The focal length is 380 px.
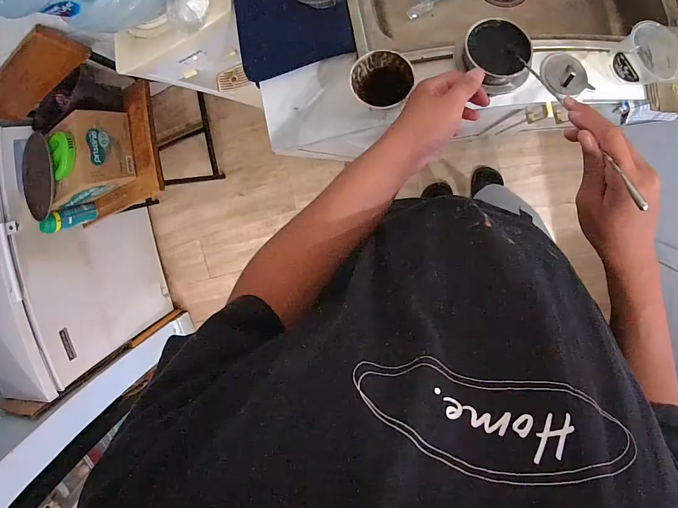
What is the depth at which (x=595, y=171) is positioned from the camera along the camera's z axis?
0.801 ft

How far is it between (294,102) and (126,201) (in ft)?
2.92

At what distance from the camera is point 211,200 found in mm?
1546

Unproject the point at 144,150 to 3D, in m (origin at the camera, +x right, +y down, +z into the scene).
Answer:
(-0.594, -0.326, 1.028)

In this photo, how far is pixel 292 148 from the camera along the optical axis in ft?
1.86

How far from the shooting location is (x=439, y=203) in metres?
0.38

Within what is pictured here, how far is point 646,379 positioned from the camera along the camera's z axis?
25.1cm

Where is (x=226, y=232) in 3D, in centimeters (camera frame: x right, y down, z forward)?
(-46.4, -9.6, 153.9)

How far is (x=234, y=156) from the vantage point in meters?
1.47

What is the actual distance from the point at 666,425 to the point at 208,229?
5.270 ft

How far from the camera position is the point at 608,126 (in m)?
0.22

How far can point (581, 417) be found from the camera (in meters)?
0.16

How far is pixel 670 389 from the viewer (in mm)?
249

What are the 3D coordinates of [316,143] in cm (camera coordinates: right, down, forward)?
(-3.7, -16.5, 55.7)

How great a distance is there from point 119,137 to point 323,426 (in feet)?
3.65

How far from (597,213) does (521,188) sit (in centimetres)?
117.0
